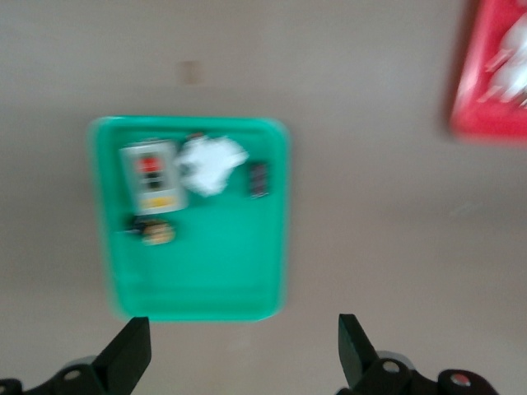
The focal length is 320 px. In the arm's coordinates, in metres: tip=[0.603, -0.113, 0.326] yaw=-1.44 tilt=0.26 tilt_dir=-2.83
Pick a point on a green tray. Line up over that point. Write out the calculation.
Green tray: at (220, 271)
Spot straight below the gripper: (247, 170)
Error right in the image ~ -0.053 m
Error up in the image ~ -0.178 m
Image right, in the arm's axes = (cos(yaw), sin(yaw)) = (cos(-1.44), sin(-1.44)) = (0.130, -0.991)
Image up, in the arm's axes = (-sin(yaw), cos(yaw)) = (0.991, 0.130)
Move = error right * image right + error up * image up = -0.053 * (0.130, -0.991) + (-0.178) * (0.991, 0.130) = (-0.183, 0.029) m
Goal = tip + move = (0.603, -0.113) + (-0.183, 0.029) = (0.420, -0.084) m
Length of the move = sqrt((-0.183)**2 + 0.029**2) = 0.185 m
Lined up before the move (within 0.02 m)? 0.185 >= 0.02, so no
